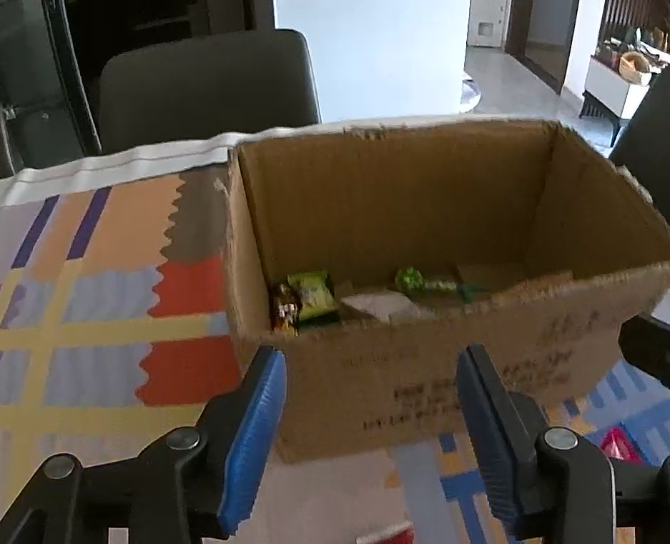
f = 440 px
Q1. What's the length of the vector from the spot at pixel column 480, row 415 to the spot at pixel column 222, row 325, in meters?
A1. About 0.29 m.

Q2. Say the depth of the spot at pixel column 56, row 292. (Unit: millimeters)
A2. About 389 mm.

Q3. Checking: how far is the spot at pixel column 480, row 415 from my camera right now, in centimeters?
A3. About 9 cm.

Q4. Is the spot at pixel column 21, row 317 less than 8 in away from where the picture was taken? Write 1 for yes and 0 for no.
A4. 0

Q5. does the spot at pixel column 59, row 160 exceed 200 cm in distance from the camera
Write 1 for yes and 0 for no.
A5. 0

